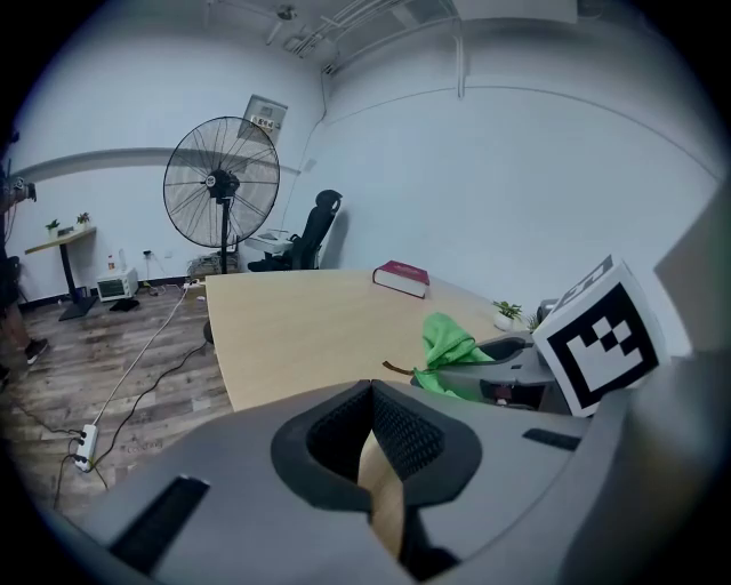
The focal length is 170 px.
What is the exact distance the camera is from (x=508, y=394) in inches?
3.98

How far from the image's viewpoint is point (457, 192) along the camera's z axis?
87.4 cm

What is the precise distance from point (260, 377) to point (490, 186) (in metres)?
1.194

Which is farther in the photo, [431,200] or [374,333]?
[431,200]

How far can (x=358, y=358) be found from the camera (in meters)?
0.223

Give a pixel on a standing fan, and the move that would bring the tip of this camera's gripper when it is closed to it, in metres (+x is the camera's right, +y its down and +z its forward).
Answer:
(222, 183), offset (-0.865, -0.701, 0.614)

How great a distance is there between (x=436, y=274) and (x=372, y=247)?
1.854 feet

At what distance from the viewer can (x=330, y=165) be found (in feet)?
5.199

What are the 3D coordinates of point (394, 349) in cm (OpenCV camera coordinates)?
(4.0, 8.6, 25.9)

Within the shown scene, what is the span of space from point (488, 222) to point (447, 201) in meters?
0.278

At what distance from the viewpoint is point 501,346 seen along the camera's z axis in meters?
0.158

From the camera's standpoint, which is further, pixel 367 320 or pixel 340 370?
pixel 367 320

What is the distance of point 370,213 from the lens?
132.6 cm

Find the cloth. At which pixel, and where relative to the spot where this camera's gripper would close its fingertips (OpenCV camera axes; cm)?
[448, 342], offset (7.9, -0.1, 6.6)

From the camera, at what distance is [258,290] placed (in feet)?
1.048

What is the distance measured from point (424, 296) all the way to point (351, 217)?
1210mm

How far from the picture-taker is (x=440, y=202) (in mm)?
956

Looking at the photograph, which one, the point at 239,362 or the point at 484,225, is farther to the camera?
the point at 484,225

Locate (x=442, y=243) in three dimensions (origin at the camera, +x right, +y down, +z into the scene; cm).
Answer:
(44.9, -30.6, 98.6)
